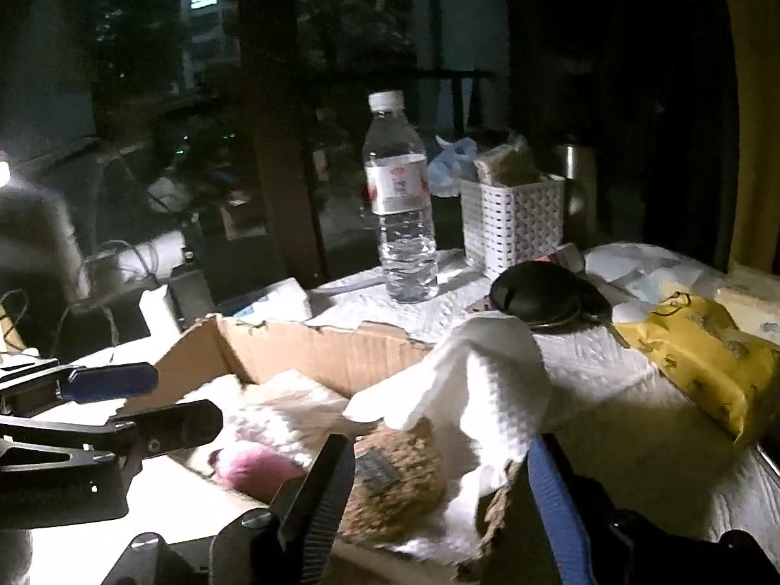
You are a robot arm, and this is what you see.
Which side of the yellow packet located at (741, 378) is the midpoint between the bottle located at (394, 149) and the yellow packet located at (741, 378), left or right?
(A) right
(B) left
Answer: B
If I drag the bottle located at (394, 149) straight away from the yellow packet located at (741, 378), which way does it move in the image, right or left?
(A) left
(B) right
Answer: A
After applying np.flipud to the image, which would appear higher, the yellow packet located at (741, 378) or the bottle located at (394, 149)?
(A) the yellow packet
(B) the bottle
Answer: A
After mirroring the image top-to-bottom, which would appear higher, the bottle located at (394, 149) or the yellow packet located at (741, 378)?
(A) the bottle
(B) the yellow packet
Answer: B
